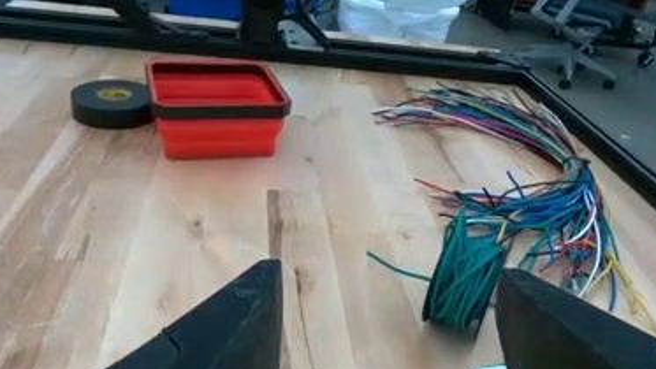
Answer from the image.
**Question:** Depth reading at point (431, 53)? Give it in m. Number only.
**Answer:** 0.819

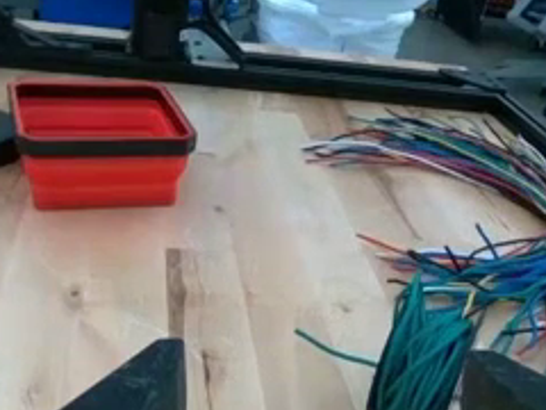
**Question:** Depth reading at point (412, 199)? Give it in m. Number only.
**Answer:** 0.581

